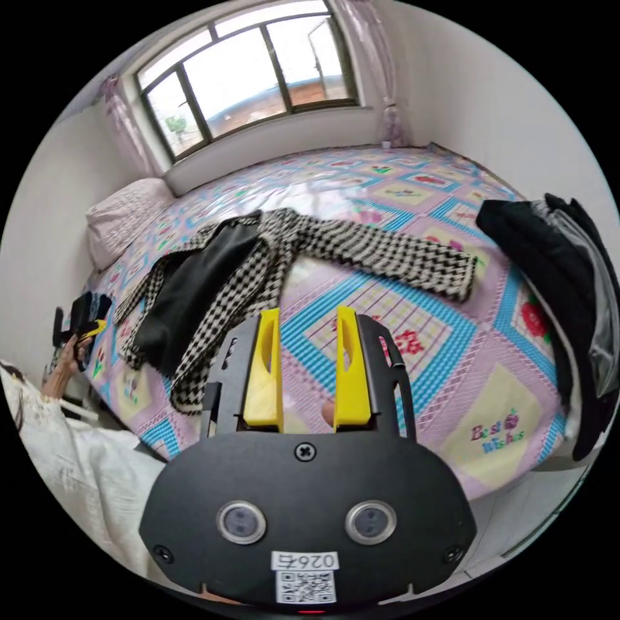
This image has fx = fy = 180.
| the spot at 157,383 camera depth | 31.4 centimeters |
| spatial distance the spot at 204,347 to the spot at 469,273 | 55.2 centimeters |
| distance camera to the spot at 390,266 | 33.5 centimeters |
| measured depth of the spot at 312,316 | 32.3 centimeters |
